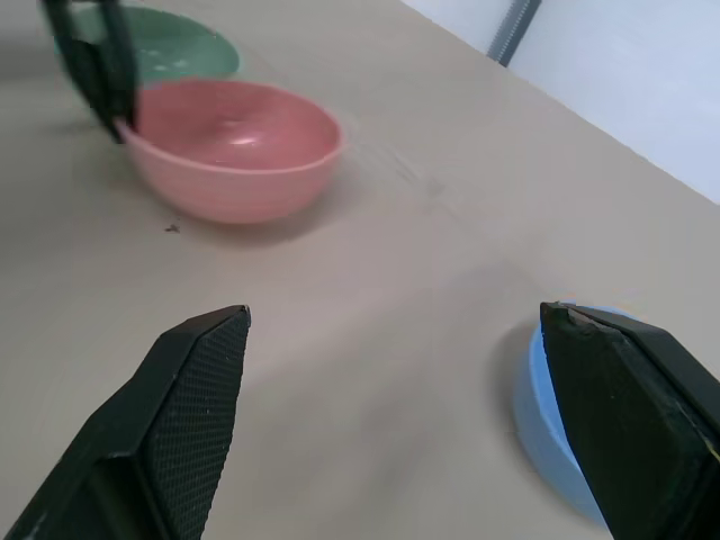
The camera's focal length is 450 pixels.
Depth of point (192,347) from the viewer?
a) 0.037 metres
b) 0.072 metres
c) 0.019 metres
b
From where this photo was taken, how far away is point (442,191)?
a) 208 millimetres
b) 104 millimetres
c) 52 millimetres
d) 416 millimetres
d
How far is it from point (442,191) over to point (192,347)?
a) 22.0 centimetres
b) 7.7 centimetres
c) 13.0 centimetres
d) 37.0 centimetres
d
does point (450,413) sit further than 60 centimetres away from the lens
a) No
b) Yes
a
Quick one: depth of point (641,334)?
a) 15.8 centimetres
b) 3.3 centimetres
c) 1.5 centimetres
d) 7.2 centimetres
d
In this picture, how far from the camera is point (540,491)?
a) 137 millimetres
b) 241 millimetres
b
